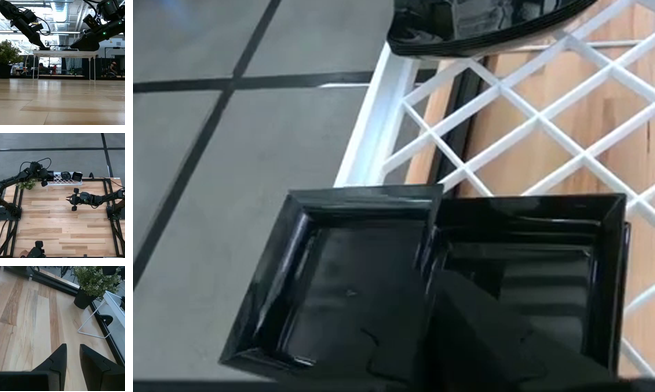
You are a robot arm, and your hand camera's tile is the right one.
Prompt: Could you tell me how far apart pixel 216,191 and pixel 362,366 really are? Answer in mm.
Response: 1699mm.

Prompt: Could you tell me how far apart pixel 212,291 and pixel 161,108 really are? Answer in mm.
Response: 1059mm.

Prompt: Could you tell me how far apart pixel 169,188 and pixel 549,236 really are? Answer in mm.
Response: 1846mm.

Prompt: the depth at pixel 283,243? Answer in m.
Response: 0.131m.

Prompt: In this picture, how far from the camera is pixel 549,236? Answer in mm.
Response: 116mm.

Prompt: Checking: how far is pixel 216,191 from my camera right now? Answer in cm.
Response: 163.1cm.

